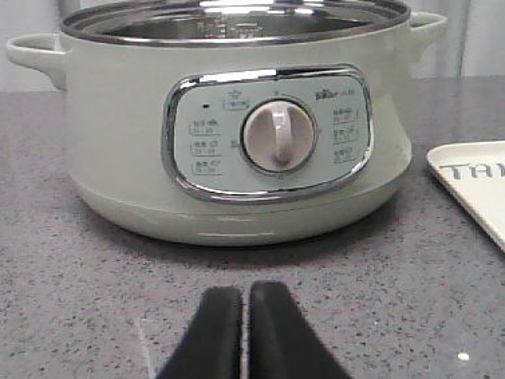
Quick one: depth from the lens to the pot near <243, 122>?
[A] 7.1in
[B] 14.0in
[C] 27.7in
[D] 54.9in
B
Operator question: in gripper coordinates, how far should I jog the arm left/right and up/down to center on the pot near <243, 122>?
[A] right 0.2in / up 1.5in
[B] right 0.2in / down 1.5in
B
